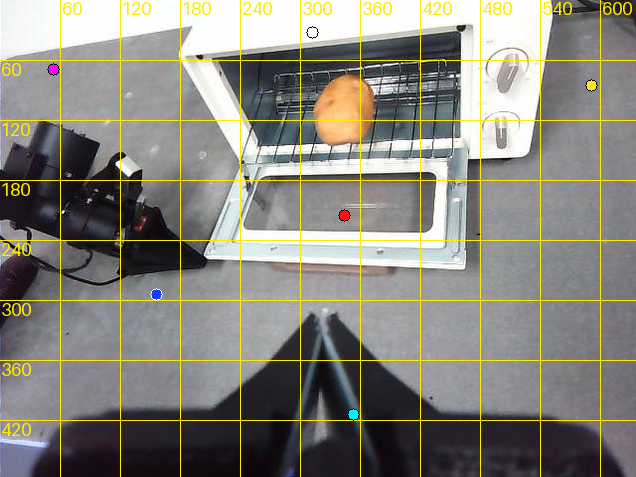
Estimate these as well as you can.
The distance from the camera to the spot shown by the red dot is 56.5 centimeters.
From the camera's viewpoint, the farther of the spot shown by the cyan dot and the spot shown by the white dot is the spot shown by the white dot.
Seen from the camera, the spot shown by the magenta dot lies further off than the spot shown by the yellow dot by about 34.9 centimeters.
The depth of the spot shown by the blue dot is 55.9 centimeters.
